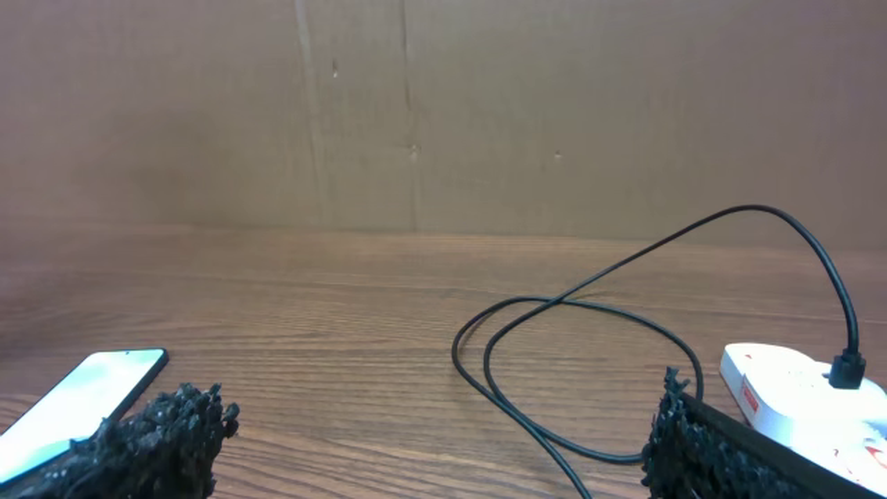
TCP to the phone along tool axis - 8.5 inches
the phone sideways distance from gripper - 11.2 inches left
